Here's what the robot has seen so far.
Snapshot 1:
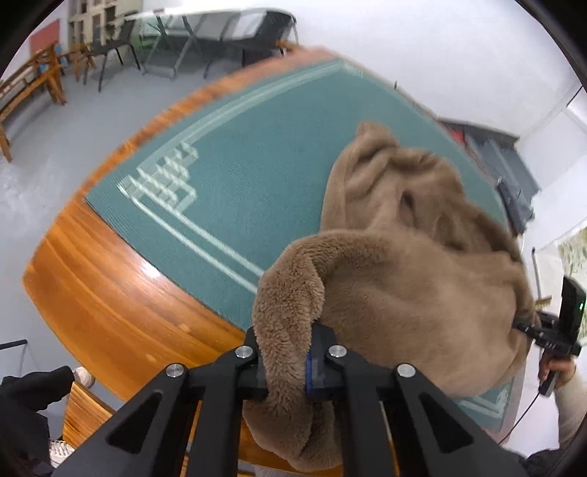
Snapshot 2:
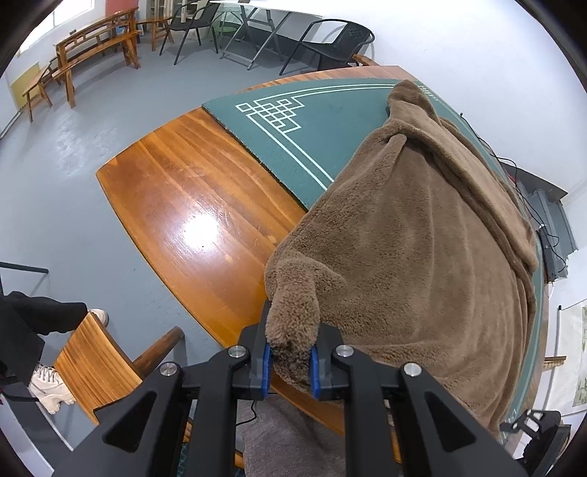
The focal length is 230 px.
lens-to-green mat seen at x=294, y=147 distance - 0.215 m
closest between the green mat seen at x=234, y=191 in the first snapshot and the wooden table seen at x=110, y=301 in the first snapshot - the wooden table
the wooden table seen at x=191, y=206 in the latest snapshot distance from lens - 0.168 m
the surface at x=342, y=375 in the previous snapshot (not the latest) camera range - 0.068 m
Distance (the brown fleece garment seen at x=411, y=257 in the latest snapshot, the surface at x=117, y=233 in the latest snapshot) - 1.131 m
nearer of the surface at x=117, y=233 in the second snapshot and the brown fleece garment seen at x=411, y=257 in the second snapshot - the brown fleece garment seen at x=411, y=257 in the second snapshot
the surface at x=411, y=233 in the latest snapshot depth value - 0.192 m
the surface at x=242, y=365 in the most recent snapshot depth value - 0.073 m
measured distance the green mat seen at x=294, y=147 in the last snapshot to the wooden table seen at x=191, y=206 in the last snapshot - 0.118 m
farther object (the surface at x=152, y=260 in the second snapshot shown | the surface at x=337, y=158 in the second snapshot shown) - the surface at x=337, y=158 in the second snapshot shown
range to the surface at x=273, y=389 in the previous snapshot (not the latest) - 0.069 m
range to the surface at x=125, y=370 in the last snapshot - 0.337 m
